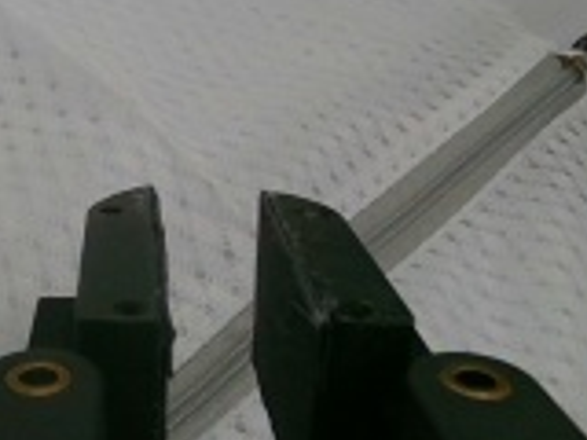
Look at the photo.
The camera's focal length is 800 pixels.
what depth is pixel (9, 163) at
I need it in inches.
Roughly 6.8 in.
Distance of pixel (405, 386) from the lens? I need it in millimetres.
Roughly 76 mm.
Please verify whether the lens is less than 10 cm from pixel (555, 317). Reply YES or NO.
NO.
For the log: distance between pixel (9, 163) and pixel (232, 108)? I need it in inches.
Roughly 2.6 in.
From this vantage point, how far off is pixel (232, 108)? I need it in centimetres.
Roughly 21.5 cm.
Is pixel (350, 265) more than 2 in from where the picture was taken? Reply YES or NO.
YES.
